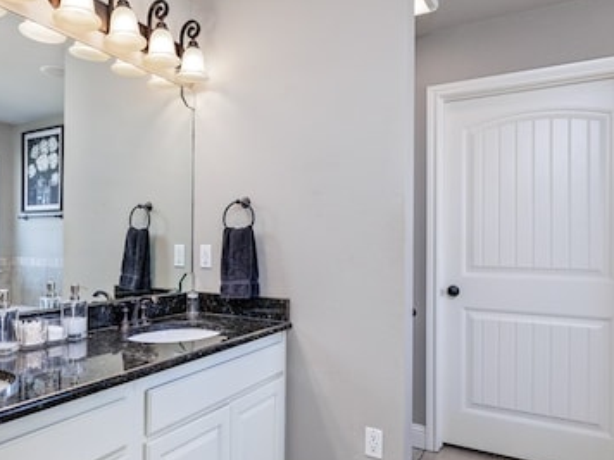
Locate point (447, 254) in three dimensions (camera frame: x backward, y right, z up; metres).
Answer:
(-2.89, 0.80, -0.14)

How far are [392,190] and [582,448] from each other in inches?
70.8

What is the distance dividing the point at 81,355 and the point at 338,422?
112 centimetres

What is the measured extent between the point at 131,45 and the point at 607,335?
2.64 meters

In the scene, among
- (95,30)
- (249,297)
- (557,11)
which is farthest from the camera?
(557,11)

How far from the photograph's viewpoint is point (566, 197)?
264cm

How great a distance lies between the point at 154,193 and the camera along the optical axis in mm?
2237

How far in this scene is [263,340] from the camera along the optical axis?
194 cm

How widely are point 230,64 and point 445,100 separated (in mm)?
1307

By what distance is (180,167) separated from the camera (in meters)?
2.34

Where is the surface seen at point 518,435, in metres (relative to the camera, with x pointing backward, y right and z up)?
(-2.74, 1.14, -1.13)

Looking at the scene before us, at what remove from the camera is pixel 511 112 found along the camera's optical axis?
2.76 metres

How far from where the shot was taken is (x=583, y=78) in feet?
8.48

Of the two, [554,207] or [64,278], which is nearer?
[64,278]

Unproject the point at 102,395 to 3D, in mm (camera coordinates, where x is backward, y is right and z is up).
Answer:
(-1194, -540, -435)

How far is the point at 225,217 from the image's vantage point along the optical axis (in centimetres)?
229

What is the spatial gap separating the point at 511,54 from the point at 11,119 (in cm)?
247

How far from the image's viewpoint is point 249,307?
7.29 feet

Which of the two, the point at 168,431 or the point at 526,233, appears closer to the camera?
the point at 168,431

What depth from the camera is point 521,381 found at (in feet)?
8.98

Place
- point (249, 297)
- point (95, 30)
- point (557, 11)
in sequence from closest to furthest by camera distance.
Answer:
1. point (95, 30)
2. point (249, 297)
3. point (557, 11)

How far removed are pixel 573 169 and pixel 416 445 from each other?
1.74 metres
